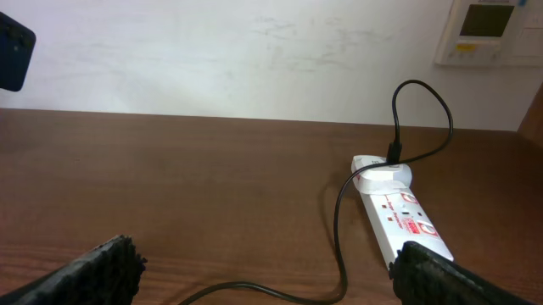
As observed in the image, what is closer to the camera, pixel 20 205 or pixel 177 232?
pixel 177 232

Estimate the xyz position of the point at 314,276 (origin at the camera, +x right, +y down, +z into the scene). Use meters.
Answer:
(0.046, 0.128, 0.280)

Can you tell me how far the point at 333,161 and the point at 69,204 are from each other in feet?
1.30

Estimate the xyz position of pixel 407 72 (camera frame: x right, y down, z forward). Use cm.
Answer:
(29.1, -16.6, 57.4)

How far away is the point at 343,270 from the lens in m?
0.29

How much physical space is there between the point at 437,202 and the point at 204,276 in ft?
1.09

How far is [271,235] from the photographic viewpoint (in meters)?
0.33

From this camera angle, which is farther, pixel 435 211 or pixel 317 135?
pixel 317 135

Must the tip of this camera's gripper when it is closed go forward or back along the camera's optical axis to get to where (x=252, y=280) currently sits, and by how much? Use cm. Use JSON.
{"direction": "forward", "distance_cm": 17.9}

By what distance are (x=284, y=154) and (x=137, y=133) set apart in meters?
0.30

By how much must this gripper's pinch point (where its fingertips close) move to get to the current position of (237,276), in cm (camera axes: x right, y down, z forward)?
(-3.2, 9.1, 18.2)

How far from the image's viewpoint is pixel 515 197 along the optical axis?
0.41 metres

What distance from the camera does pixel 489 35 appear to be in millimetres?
531

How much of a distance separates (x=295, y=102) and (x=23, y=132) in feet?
1.80

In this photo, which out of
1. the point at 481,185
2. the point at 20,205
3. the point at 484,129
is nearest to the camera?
the point at 20,205

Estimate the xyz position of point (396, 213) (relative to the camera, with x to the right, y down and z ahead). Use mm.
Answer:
(153, 75, 328)

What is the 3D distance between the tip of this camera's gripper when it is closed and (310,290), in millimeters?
203

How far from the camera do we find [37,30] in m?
0.55

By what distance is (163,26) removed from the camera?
0.54 metres

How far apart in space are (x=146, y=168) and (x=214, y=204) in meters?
0.15

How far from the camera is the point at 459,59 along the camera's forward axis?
0.55m

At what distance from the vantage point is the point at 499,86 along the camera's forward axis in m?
0.58

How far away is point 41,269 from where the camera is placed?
273 millimetres

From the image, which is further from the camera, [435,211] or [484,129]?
[484,129]

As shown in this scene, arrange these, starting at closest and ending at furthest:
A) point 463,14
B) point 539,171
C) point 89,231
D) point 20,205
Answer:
point 89,231
point 20,205
point 539,171
point 463,14

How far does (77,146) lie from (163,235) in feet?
0.97

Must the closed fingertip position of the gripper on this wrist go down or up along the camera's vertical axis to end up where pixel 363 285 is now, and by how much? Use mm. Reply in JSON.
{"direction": "down", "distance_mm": 99}
